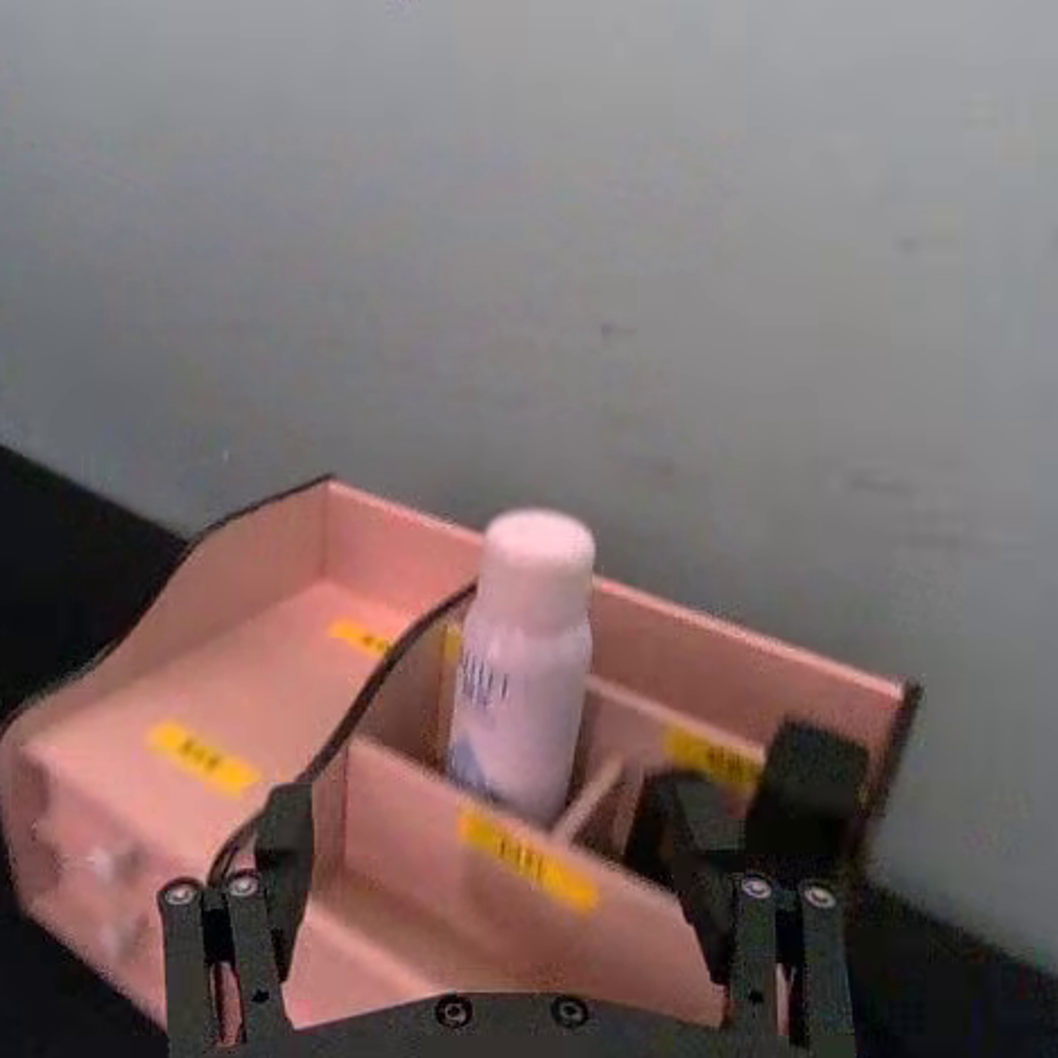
width of the bottle in scene: 40 mm.
the bottle overall length: 100 mm.
depth reading for the bottle: 278 mm.
